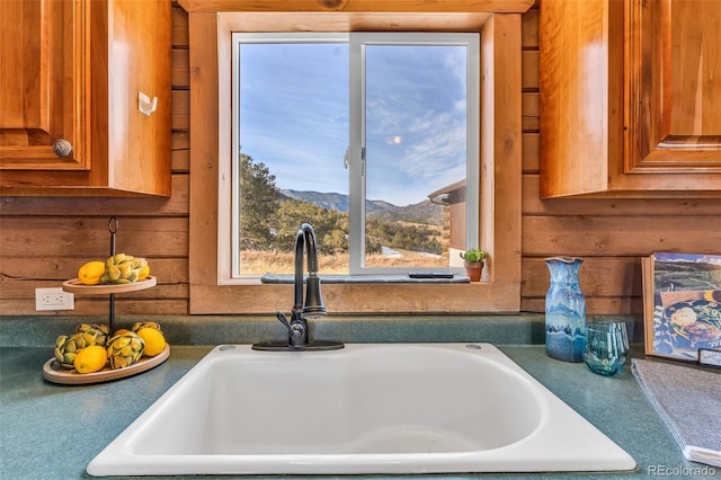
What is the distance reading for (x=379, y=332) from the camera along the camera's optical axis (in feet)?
3.72

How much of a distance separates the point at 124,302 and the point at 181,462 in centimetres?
81

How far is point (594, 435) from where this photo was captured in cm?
61

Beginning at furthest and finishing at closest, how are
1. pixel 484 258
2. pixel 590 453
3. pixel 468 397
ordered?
pixel 484 258 > pixel 468 397 > pixel 590 453

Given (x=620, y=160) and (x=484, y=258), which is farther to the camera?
(x=484, y=258)

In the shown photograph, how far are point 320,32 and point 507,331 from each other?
1.24m

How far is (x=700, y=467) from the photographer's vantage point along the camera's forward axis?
1.80 feet

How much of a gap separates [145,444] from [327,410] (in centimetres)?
50

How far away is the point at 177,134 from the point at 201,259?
1.39ft

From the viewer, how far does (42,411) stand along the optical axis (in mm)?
734

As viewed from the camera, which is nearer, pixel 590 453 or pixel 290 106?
pixel 590 453

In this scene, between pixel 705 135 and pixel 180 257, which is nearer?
pixel 705 135

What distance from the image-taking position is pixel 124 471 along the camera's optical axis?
0.54 m

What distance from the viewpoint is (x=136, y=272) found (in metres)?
0.97

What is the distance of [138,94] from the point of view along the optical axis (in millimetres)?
967

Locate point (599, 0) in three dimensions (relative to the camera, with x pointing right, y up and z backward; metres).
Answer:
(0.60, 0.60, -0.88)

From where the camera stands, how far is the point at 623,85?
0.85 m

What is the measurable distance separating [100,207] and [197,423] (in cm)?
77

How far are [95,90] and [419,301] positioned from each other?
1054mm

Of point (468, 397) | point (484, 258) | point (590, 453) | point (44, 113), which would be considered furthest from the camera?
point (484, 258)

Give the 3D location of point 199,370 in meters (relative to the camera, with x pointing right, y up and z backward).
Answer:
(-0.42, -0.34, -0.93)

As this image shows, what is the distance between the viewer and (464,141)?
134cm

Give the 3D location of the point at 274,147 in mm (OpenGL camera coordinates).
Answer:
(-333, 359, -1360)
